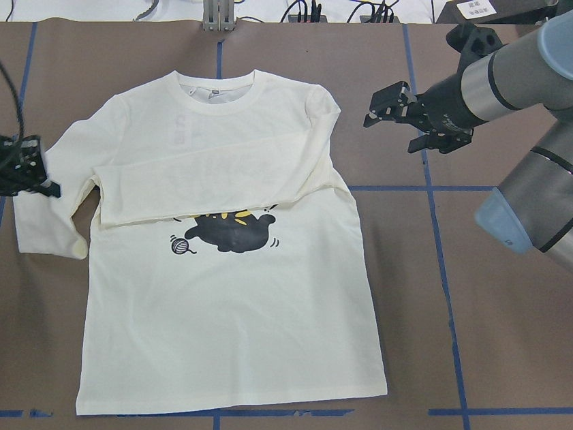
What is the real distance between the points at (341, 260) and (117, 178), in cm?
43.8
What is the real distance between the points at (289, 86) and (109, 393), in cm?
67.7
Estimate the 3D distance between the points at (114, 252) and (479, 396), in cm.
65.6
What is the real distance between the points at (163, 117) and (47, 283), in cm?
39.0
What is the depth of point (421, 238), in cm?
86.4
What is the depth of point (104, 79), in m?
0.982
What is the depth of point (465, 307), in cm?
82.3
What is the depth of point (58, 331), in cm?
79.9
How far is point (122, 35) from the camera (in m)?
1.028
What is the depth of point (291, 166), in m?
0.909
